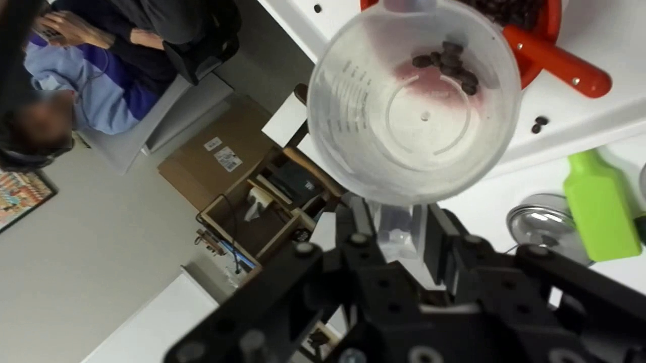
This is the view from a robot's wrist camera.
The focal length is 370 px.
> Which of the spot at column 435, row 245 and the spot at column 132, row 345 is the camera farther from?
The spot at column 132, row 345, it's more distant.
> the spot at column 37, row 88 further from lens than the spot at column 153, row 188
Return a boolean.
false
> I want to know how far the spot at column 617, row 231 is from the camera. Use metres. A rough figure will do.
The depth is 0.4 m.
> depth check: the spot at column 501, row 318 vs the spot at column 54, row 222, which is farther
The spot at column 54, row 222 lies farther out.
> Kindly provide the distance between the spot at column 501, row 318 and the spot at column 37, row 88. Use metres. A rough figure will do.
1.9 m or so.
> Give an estimate of the distance between the spot at column 132, row 345 and the spot at column 153, row 188. Use metres. A rough figure will do.
Roughly 1.0 m in a straight line.
